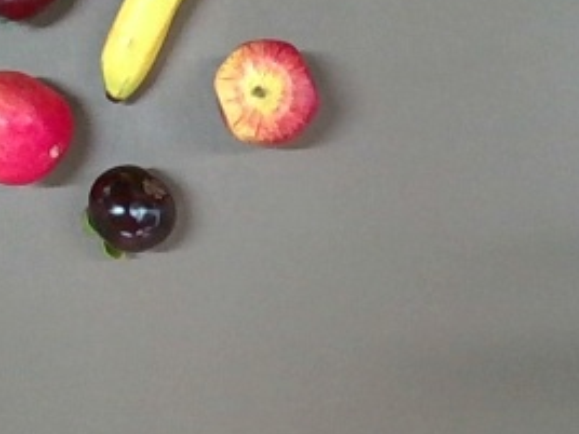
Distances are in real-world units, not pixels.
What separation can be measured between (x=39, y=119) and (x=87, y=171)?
6.9 centimetres

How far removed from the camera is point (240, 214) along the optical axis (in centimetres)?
60.8

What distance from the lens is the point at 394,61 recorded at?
0.593 meters

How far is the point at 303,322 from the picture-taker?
61.1cm

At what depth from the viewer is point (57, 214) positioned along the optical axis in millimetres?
617

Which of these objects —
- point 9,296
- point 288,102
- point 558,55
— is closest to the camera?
point 288,102

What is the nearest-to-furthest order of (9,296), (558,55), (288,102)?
(288,102), (558,55), (9,296)

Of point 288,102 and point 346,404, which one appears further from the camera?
point 346,404

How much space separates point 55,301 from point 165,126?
155 mm

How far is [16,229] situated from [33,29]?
0.481 feet

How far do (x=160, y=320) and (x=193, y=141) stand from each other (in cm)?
13.4

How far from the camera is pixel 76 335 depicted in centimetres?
62.3

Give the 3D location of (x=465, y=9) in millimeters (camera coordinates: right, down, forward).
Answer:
(122, -143, 587)

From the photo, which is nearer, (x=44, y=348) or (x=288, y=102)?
(x=288, y=102)

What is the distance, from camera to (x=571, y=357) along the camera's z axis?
0.600 meters

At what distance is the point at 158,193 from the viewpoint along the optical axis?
56.6 cm

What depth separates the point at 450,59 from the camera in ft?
1.937

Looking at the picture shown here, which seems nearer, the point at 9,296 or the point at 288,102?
the point at 288,102

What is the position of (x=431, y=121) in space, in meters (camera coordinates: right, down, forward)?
(0.099, -0.066, 0.594)

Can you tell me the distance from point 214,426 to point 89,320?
0.402 feet

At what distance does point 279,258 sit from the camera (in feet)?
1.996

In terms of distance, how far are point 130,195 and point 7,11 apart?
15.1 centimetres

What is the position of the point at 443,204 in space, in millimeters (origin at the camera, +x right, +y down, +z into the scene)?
(110, -9, 598)
